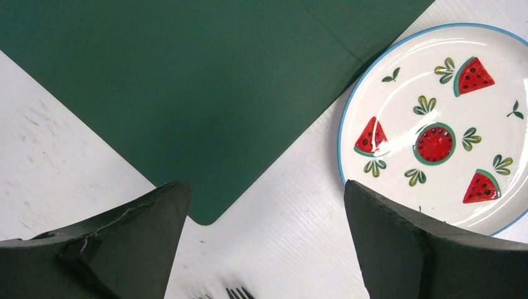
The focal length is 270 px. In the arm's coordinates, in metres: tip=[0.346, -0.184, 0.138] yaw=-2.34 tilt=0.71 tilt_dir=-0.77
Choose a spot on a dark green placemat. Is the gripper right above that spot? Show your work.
Dark green placemat: pixel (198, 80)
Going straight down, the gripper lands at: (266, 150)
Error right in the picture: about -0.063 m
Error up in the picture: about 0.067 m
Picture right, in the arm's axes = (cos(yaw), sin(yaw)) = (cos(-2.34), sin(-2.34)) = (-0.696, -0.718)
Picture up, in the arm's axes = (-sin(yaw), cos(yaw)) = (0.718, -0.696)
Move = error right * picture right + error up * picture up = -0.063 * (-0.696, -0.718) + 0.067 * (0.718, -0.696) = (0.092, -0.001) m
New position = tip + move = (0.346, -0.184) + (0.092, -0.001) = (0.438, -0.185) m
Distance to move = sqrt(0.092^2 + (-0.001)^2) = 0.092 m
Lined up (within 0.02 m)? 0.092 >= 0.02, so no
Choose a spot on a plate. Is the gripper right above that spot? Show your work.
Plate: pixel (433, 147)
Going straight down, the gripper lands at: (266, 150)
Error right in the picture: about 0.162 m
Error up in the picture: about 0.004 m
Picture right, in the arm's axes = (cos(yaw), sin(yaw)) = (cos(-2.34), sin(-2.34)) = (-0.696, -0.718)
Picture up, in the arm's axes = (-sin(yaw), cos(yaw)) = (0.718, -0.696)
Move = error right * picture right + error up * picture up = 0.162 * (-0.696, -0.718) + 0.004 * (0.718, -0.696) = (-0.110, -0.119) m
New position = tip + move = (0.346, -0.184) + (-0.110, -0.119) = (0.236, -0.303) m
Distance to move = sqrt((-0.110)^2 + (-0.119)^2) = 0.162 m
Lined up (within 0.02 m)? 0.162 >= 0.02, so no
